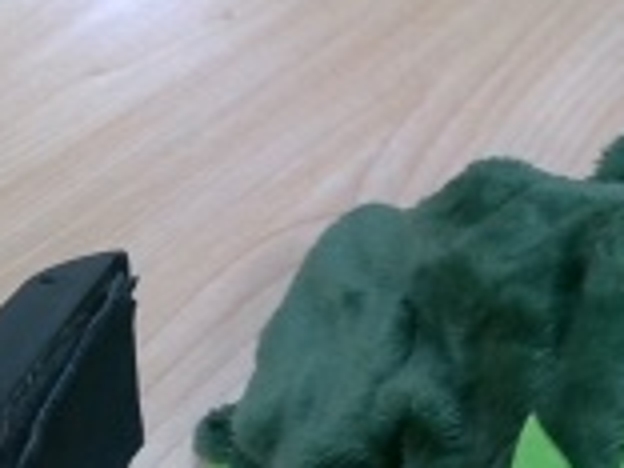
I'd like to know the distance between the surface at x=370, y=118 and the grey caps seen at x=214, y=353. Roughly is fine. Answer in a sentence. I can't spot any grey caps.
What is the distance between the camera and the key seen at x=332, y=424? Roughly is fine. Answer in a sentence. The camera can't see the key from here.
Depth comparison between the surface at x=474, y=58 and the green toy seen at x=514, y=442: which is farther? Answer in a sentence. For the surface at x=474, y=58 versus the green toy seen at x=514, y=442, the deeper object is the surface at x=474, y=58.
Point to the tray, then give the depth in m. I don't see any tray in this image.
